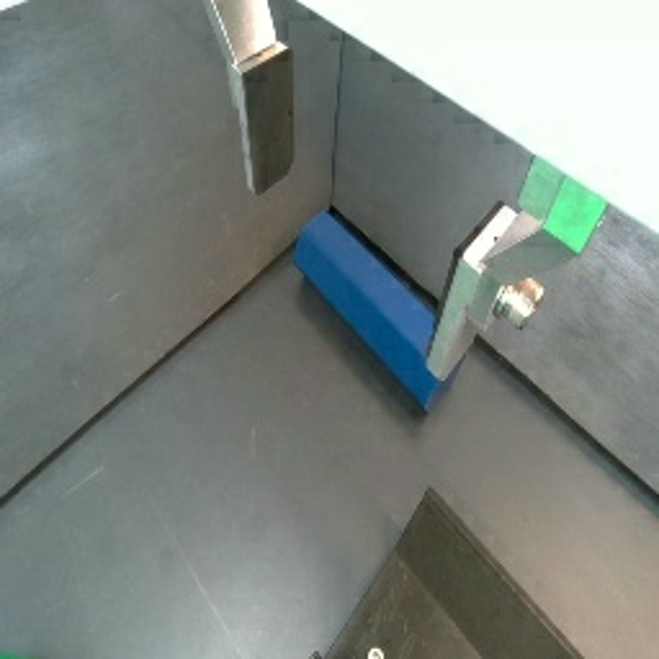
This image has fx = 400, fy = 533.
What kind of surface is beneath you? It's a smooth, dark grey surface with a few light scratches, bordered by grey walls.
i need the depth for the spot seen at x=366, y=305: 12.2 in
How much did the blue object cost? I can't tell its cost from the photo.
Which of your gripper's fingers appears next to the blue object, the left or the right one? The right one
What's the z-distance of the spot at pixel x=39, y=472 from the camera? 11.6 in
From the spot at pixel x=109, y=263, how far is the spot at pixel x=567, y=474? 14.2 in
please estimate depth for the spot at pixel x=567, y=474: 11.5 in
